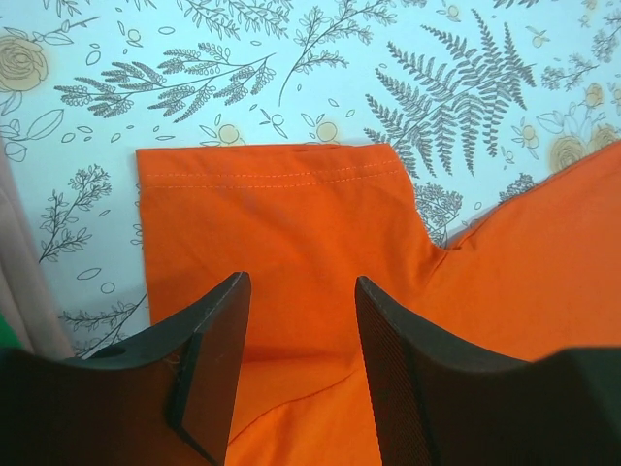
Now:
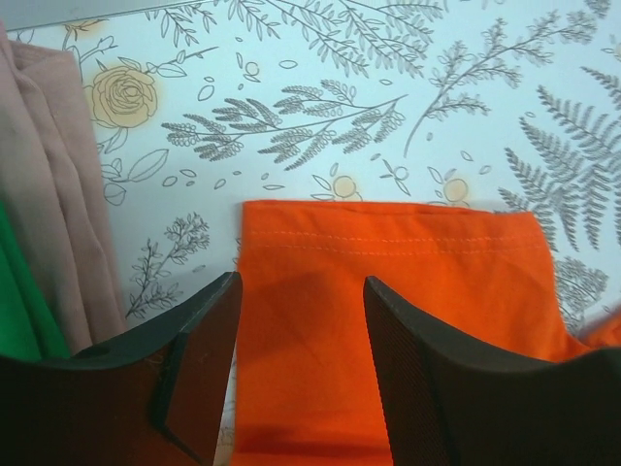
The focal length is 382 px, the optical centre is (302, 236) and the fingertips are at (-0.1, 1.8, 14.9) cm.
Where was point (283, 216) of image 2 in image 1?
[176, 162]
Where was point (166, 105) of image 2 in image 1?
[56, 70]
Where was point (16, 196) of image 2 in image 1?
out of view
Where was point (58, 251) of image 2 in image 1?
out of view
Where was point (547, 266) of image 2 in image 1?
[407, 187]
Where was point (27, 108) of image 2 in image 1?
out of view
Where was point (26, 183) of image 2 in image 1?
out of view
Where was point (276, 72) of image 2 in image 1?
[156, 37]
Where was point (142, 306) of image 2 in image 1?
[53, 250]
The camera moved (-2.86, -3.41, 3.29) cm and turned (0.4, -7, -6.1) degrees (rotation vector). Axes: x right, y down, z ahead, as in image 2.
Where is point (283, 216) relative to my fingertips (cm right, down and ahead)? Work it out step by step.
In image 1: (176, 162)
Lens distortion: small
Without the rotation = (176, 162) rotated by (-0.4, 7, 6.1) degrees = (234, 157)
Disparity in y = 157 − 216 = -59 px
Pixels from centre = 157 − 236 = -79 px
Depth = (focal length × move down − pixels from centre × move ahead) / disparity = (382 × (-3.41) − (-79) × 3.29) / (-59) = (-1302.62 − (-259.91)) / (-59) = -1042.71 / (-59) = 17.7 cm
Right of the camera = (x − centre x) × depth / focal length = (283 − 302) × 17.7 / 382 = -0.9 cm
Down from the camera = (y − centre y) × depth / focal length = (216 − 236) × 17.7 / 382 = -0.9 cm
From the fingertips = (right, down, depth) − fingertips = (-0.9, -0.9, 17.7) − (-0.1, 1.8, 14.9) = (-0.8, -2.7, 2.8) cm
Between the fingers? no
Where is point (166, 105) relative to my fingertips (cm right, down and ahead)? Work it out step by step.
In image 1: (56, 70)
Lens distortion: small
Without the rotation = (56, 70) rotated by (-0.4, 7, 6.1) degrees = (135, 62)
Disparity in y = 62 − 105 = -43 px
Pixels from centre = 62 − 236 = -174 px
Depth = (focal length × move down − pixels from centre × move ahead) / disparity = (382 × (-3.41) − (-174) × 3.29) / (-43) = (-1302.62 − (-572.46)) / (-43) = -730.16 / (-43) = 17.0 cm
Right of the camera = (x − centre x) × depth / focal length = (166 − 302) × 17.0 / 382 = -6.1 cm
Down from the camera = (y − centre y) × depth / focal length = (105 − 236) × 17.0 / 382 = -5.8 cm
From the fingertips = (right, down, depth) − fingertips = (-6.1, -5.8, 17.0) − (-0.1, 1.8, 14.9) = (-6.0, -7.6, 2.1) cm
Between the fingers? no
